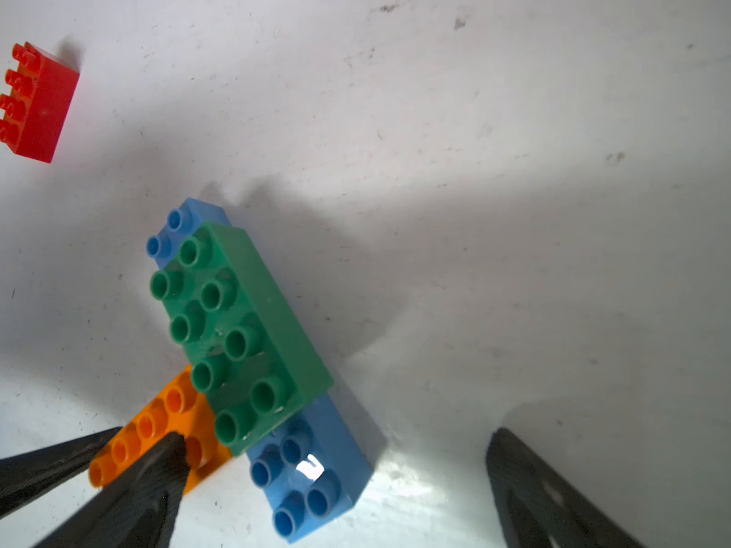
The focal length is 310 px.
Compute the depth of point (x=582, y=227) in camera coordinates. Report lengths in cm. Answer in a sentence.
Point (x=582, y=227) sits about 9.6 cm away.
camera to point (x=677, y=297) distance pls
Report lengths in cm. Answer in a sentence.
I'd say 8.9 cm.
I'd like to know the distance between point (x=638, y=213) and point (x=582, y=227). Report lengths in cm. Tell me briefly.
Around 1.3 cm.
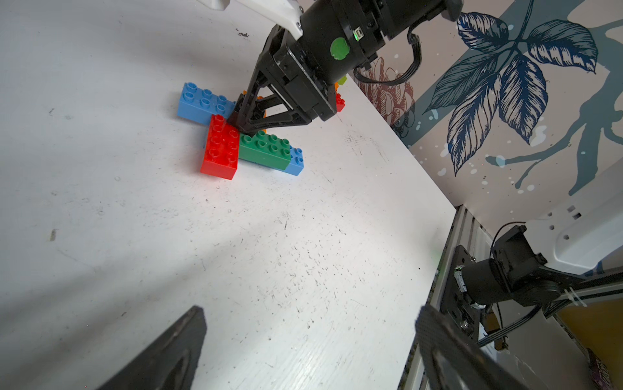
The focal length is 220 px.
Compute the depth of point (x=409, y=278) in camera coordinates. Report lengths in cm. Answer in a sentence.
Point (x=409, y=278) sits about 34.6 cm away.
camera to point (x=269, y=211) distance pls
Report lengths in cm. Answer in a sentence.
I'd say 26.4 cm.
I'd like to know the distance between point (x=409, y=278) and point (x=70, y=210). Report lengths in cm. Tell me briefly.
Around 39.7 cm.
